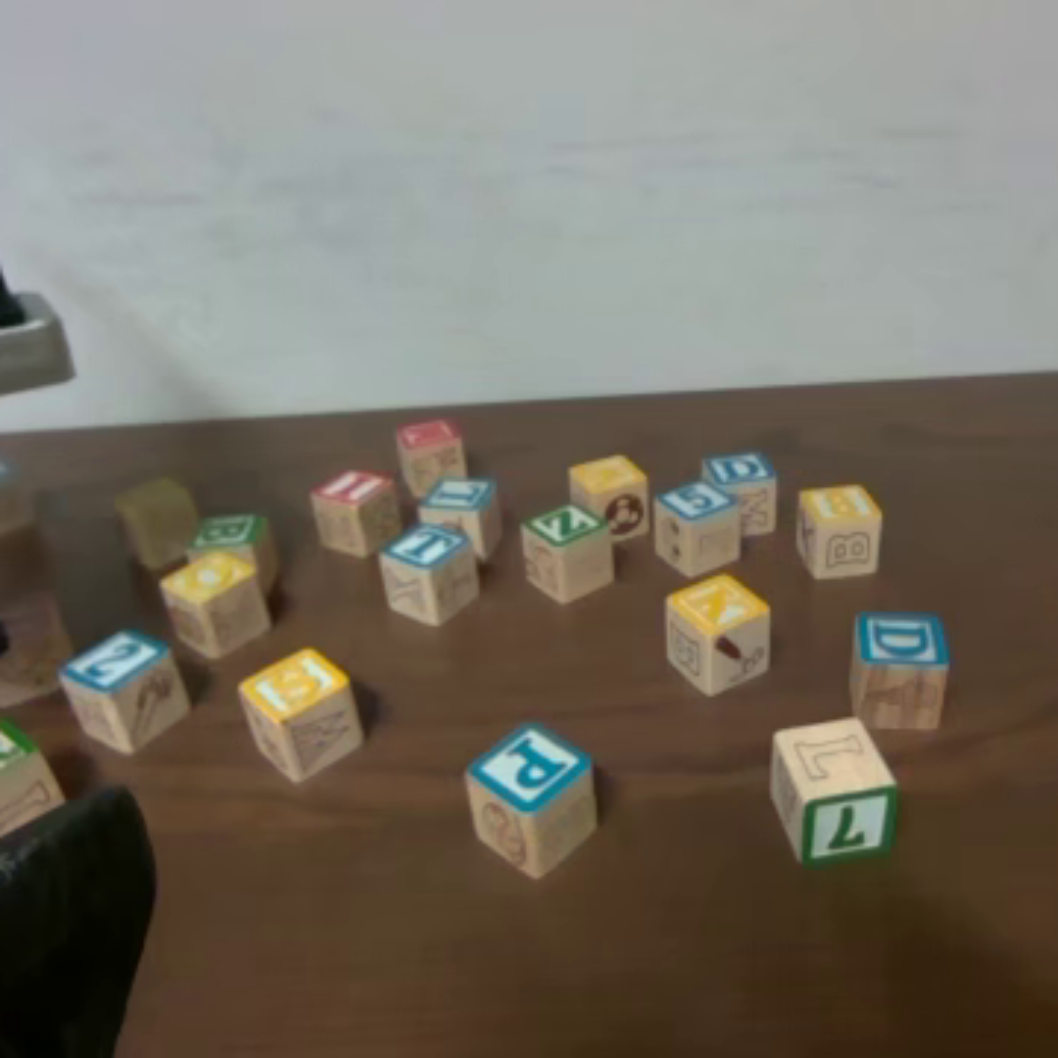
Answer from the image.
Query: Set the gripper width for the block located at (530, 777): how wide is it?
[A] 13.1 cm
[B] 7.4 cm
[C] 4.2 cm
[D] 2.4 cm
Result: C
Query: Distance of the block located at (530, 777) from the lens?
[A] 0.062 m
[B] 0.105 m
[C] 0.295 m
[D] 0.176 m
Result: C
